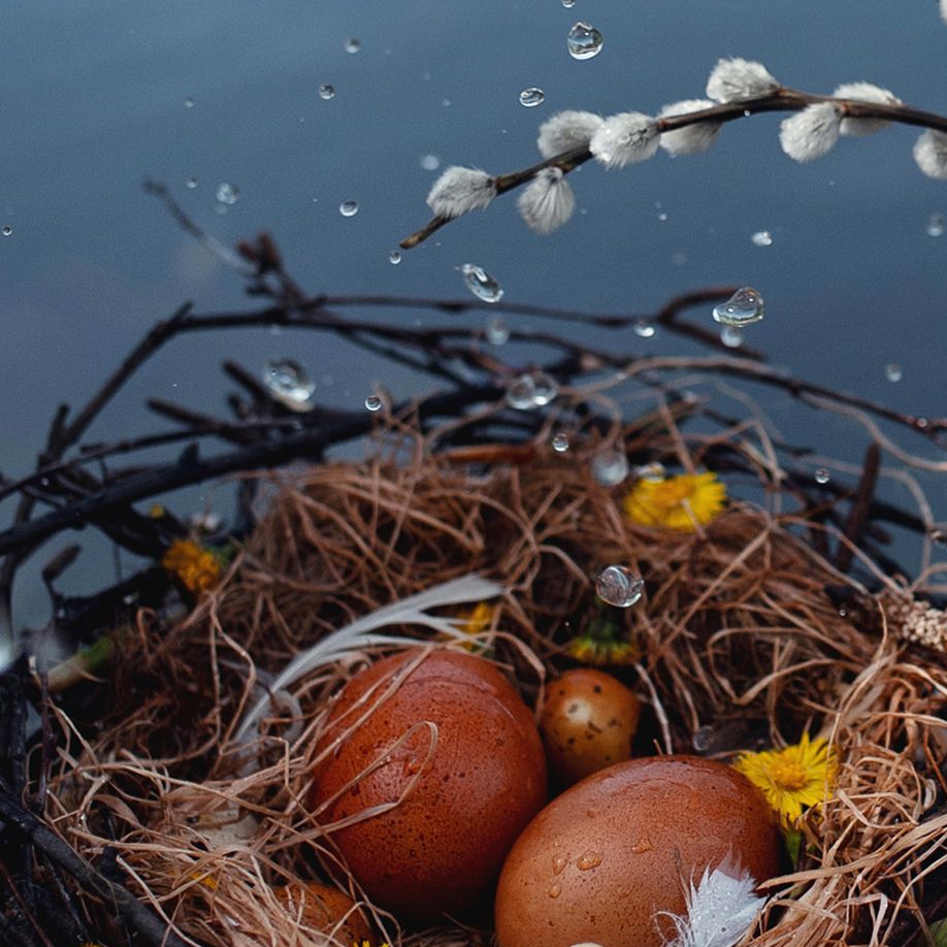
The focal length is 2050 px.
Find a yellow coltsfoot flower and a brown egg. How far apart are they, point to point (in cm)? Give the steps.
Yellow coltsfoot flower: at (791, 776), depth ≈ 41.3 cm
Brown egg: at (624, 864), depth ≈ 38.6 cm
Gap across the image ≈ 3.6 cm
Depth gap = 41.3 − 38.6 = 2.7 cm
Straight-line distance = √(gap across the image² + depth gap²) = √(3.6² + 2.7²) = 4.5 cm
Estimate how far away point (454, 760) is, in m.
0.414
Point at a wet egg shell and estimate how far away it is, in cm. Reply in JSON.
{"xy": [428, 778], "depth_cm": 41.2}
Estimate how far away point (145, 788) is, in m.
0.427
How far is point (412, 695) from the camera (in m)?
0.426
